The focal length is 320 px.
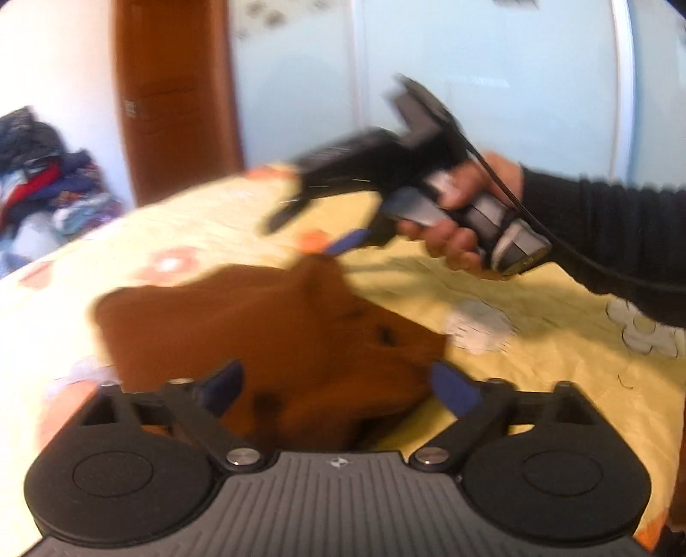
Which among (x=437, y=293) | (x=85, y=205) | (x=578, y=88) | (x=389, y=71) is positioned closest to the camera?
(x=437, y=293)

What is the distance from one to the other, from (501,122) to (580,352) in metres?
0.655

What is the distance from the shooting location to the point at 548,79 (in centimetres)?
50.9

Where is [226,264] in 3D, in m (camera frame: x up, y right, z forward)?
(0.026, -0.134, 0.365)

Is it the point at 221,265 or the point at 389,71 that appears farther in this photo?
the point at 389,71

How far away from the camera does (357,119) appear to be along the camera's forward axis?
932 mm

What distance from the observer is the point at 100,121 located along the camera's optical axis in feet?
5.162

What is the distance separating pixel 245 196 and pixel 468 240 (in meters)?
0.528

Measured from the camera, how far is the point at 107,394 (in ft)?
0.253

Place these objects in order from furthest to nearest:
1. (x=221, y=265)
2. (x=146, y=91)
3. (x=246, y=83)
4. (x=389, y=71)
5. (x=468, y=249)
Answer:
1. (x=146, y=91)
2. (x=246, y=83)
3. (x=389, y=71)
4. (x=221, y=265)
5. (x=468, y=249)

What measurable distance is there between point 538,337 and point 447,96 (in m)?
0.720

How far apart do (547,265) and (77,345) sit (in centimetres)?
58.5

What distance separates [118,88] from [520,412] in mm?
2631

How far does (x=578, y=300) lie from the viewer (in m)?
0.296

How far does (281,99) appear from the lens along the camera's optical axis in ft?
3.707

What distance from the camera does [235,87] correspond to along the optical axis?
4.156 feet

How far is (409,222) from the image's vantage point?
0.223m

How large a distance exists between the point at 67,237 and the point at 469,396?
213.0 cm

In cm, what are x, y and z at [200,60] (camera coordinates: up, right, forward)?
(181.9, -112.0, 193.7)

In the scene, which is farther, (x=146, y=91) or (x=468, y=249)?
(x=146, y=91)

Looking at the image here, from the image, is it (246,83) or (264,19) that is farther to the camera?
(246,83)

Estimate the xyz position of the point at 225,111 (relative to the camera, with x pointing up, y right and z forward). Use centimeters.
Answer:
(84.2, -54.6, 131.7)

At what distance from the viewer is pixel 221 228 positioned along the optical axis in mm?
496
